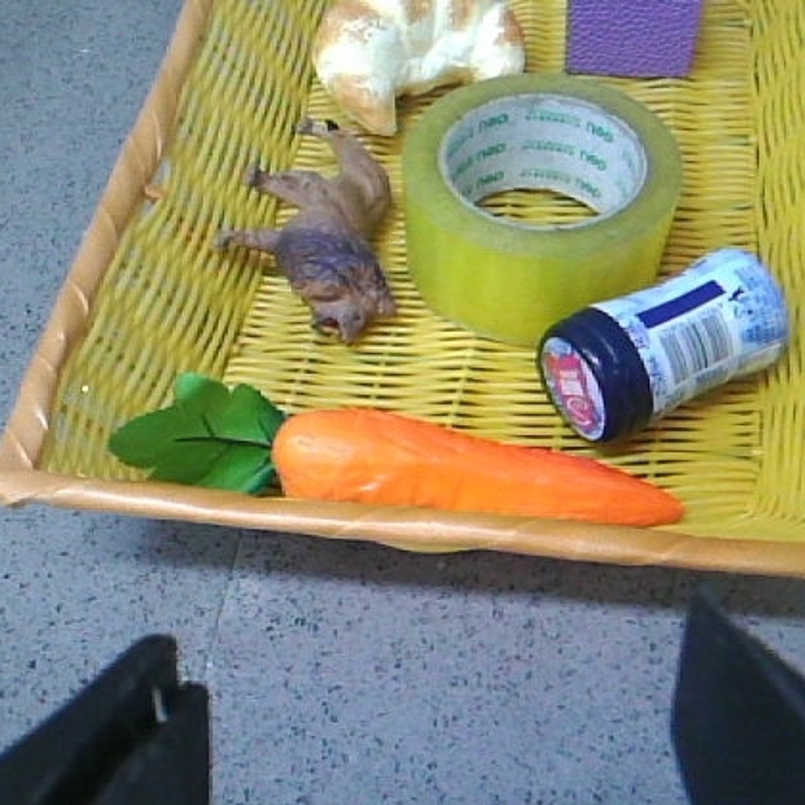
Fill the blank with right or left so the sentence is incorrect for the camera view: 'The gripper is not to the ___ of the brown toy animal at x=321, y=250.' Right
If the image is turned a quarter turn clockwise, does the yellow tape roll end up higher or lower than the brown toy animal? Lower
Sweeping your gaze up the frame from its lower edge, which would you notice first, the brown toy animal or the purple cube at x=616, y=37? The brown toy animal
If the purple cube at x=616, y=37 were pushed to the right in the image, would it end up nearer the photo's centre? No
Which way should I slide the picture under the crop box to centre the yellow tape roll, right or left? Left
